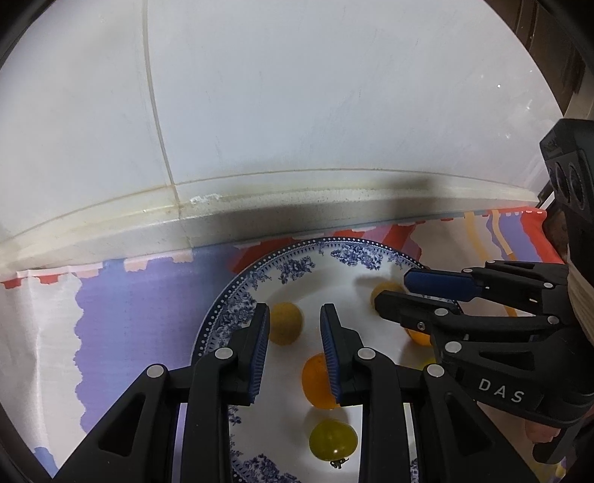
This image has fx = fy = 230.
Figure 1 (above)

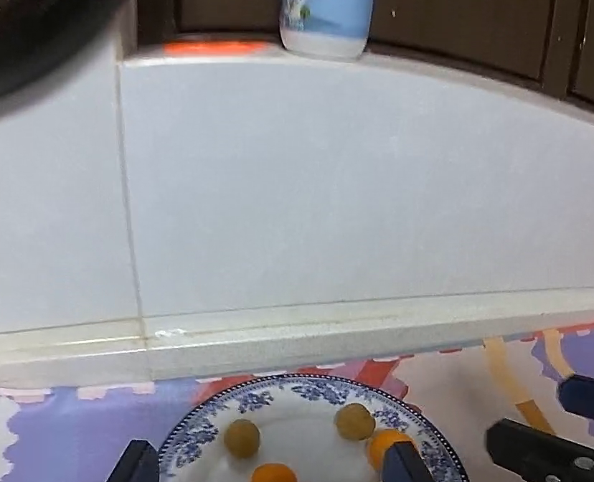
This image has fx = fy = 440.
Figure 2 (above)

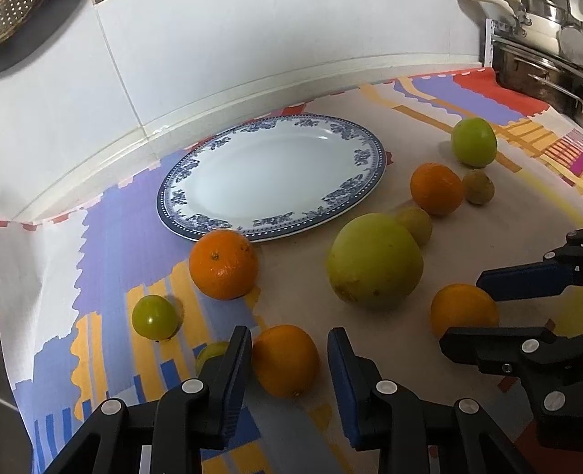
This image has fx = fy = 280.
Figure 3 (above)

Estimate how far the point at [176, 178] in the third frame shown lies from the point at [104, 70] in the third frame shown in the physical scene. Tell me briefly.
About 17.4 centimeters.
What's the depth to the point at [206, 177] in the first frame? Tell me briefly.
Its depth is about 14.3 centimeters.
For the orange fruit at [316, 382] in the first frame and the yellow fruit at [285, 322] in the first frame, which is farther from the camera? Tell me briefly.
The yellow fruit is further.
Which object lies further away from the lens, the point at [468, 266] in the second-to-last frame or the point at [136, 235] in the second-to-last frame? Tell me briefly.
The farther one is the point at [468, 266] in the second-to-last frame.
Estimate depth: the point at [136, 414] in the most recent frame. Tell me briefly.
Roughly 6.0 centimeters from the viewpoint.
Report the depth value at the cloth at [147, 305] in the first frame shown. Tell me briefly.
Somewhere near 14.1 centimeters.
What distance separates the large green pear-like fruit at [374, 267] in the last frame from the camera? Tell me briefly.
About 12.0 centimeters.
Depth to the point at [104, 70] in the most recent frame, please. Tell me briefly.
I'd estimate 22.9 centimeters.
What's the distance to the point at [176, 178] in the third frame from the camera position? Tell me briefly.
27.3 centimeters from the camera.
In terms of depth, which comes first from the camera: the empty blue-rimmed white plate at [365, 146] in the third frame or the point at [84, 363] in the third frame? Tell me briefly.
Pretty sure it's the point at [84, 363] in the third frame.
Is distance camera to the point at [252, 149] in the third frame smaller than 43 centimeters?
Yes.
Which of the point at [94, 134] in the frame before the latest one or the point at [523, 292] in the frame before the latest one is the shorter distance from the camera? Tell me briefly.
That would be the point at [94, 134] in the frame before the latest one.
